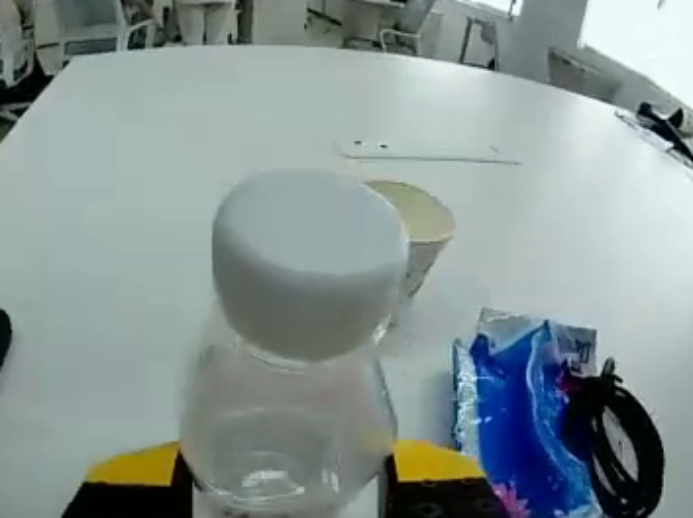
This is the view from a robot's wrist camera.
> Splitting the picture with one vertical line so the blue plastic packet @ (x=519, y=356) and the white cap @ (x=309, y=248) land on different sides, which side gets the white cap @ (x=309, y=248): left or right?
left
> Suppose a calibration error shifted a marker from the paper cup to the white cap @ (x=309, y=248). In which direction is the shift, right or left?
left
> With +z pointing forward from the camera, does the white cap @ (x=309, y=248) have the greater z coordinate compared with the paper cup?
no
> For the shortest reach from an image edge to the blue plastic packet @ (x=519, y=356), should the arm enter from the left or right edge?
right
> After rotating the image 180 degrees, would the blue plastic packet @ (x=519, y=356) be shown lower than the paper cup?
no
